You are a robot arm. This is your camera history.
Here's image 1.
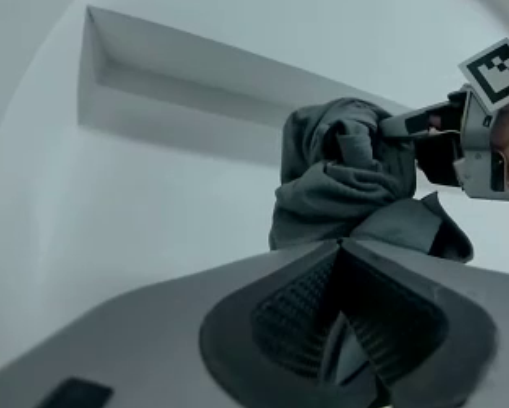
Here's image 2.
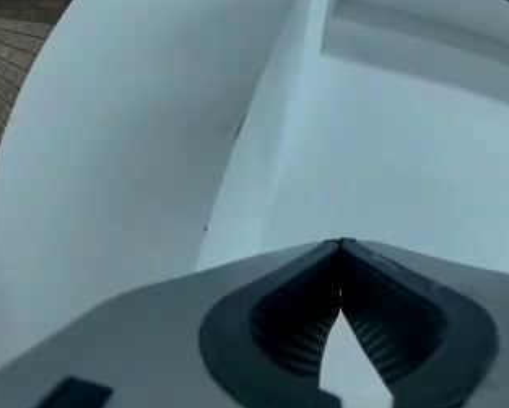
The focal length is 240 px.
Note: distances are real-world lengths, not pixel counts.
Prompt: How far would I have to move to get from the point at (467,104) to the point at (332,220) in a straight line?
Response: Straight line: 31.2 centimeters.

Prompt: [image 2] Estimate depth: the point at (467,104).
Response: Estimated at 29.0 centimeters.

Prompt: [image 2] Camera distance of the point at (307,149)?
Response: It's about 37.1 centimeters away.

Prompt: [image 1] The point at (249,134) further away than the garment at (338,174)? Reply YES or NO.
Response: YES

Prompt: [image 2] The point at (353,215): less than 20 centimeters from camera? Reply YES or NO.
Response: NO

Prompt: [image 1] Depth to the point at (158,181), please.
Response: Roughly 46.9 centimeters from the viewpoint.

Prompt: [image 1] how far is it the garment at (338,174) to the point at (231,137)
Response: Around 34.6 centimeters.

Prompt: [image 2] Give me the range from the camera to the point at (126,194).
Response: That's 23.1 centimeters.

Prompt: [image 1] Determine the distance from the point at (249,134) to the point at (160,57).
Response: roughly 23.4 centimeters

